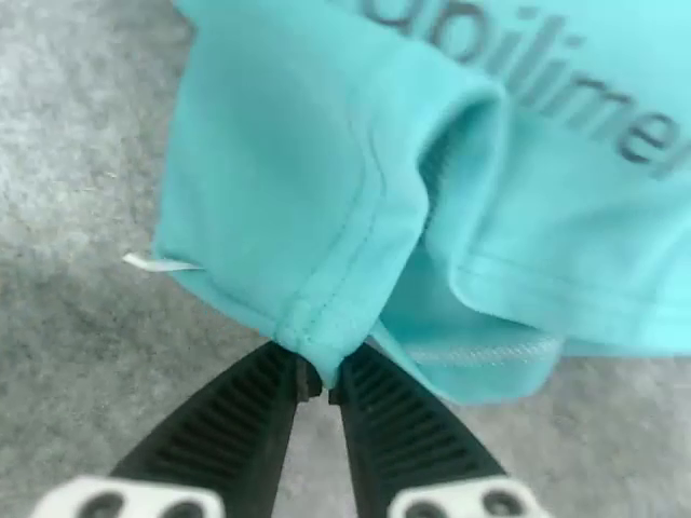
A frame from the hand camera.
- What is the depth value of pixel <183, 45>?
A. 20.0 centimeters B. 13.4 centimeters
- B. 13.4 centimeters
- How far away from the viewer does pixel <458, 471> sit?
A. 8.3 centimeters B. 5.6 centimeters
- A. 8.3 centimeters
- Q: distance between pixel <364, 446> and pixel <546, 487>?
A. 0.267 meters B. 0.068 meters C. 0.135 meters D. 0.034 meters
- C. 0.135 meters
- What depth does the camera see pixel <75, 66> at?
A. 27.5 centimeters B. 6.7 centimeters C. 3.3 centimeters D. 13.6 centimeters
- D. 13.6 centimeters
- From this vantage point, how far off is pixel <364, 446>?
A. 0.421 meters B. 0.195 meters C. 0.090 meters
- C. 0.090 meters
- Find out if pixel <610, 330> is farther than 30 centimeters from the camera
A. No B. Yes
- A. No
